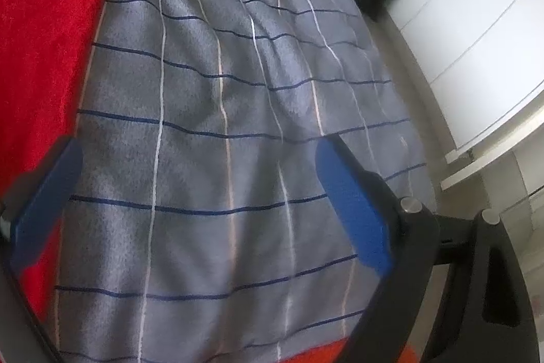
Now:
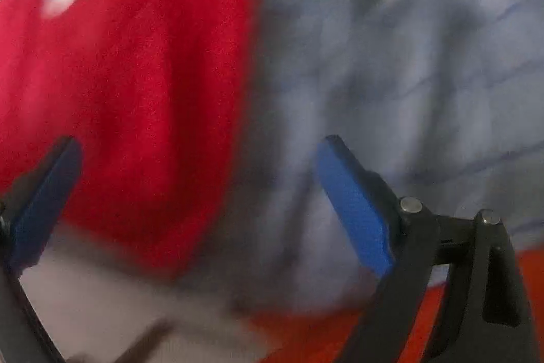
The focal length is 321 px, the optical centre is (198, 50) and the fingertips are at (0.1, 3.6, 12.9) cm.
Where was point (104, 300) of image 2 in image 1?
out of view
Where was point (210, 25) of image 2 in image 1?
[29, 124]
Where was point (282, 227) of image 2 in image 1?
[105, 336]
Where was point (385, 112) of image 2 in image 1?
[203, 232]
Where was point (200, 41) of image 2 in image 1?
[17, 141]
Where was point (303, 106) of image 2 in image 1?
[122, 223]
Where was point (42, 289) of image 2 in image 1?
out of view
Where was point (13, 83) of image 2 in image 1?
out of view
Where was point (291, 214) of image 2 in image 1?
[115, 321]
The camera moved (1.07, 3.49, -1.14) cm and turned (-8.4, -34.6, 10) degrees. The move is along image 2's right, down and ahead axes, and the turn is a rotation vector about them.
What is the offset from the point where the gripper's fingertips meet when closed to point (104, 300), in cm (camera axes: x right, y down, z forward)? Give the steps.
Match in image 1: out of view, so can't triangulate
Depth by eye ~ 12.2 cm
Right of the camera ~ -4.9 cm
Down from the camera ~ 12.8 cm
From the fingertips = (right, down, depth) - fingertips = (-4.9, 12.8, 12.2) - (0.1, 3.6, 12.9) = (-5.0, 9.2, -0.7) cm
Between the fingers? no
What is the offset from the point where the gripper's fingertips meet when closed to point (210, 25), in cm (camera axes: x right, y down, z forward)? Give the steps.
Match in image 1: (29, 124)
Lens distortion: too large to triangulate
Depth by eye ~ 18.6 cm
Right of the camera = (x - centre x) * depth / focal length = (210 - 198) * 18.6 / 321 = 0.7 cm
Down from the camera = (y - centre y) * depth / focal length = (25 - 50) * 18.6 / 321 = -1.4 cm
From the fingertips = (right, down, depth) - fingertips = (0.7, -1.4, 18.6) - (0.1, 3.6, 12.9) = (0.6, -5.0, 5.7) cm
Between the fingers? no
